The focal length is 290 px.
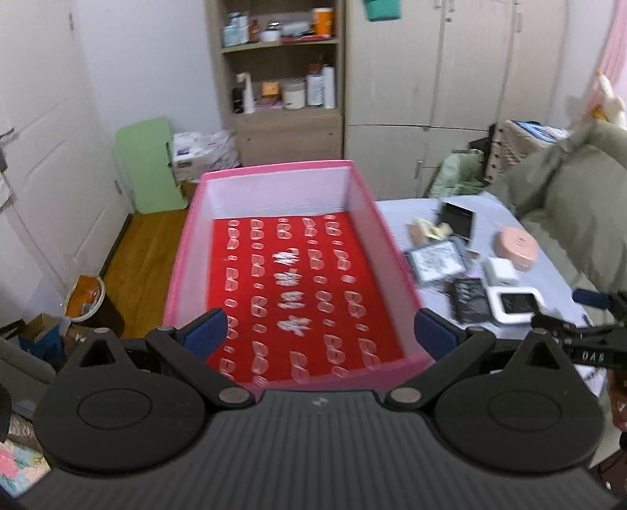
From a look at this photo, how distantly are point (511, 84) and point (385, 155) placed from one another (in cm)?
75.6

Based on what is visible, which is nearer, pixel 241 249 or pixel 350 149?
pixel 241 249

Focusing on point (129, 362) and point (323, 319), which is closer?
point (129, 362)

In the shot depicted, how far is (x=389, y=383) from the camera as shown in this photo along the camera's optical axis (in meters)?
0.187

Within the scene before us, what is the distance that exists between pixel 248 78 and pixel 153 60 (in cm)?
61.0

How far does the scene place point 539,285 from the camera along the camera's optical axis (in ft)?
1.145

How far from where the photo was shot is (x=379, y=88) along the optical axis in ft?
3.416

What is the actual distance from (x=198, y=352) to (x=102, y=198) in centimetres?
169.8

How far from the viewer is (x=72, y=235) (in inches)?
40.84

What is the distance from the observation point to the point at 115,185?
1.425 m

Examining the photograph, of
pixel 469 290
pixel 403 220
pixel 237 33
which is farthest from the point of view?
pixel 237 33

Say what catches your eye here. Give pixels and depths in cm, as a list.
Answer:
- red sheet (290, 290): 32.7 cm
- pink box (274, 168): 37.2 cm

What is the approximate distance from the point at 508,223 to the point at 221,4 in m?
1.243

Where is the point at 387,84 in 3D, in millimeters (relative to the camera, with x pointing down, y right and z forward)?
(-649, 281, 1028)

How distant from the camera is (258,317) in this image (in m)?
0.301

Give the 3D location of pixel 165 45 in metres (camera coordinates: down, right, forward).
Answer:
(-1.010, -0.771, 1.070)

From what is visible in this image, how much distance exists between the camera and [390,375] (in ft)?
0.603

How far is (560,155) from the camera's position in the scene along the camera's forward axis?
43.4 cm
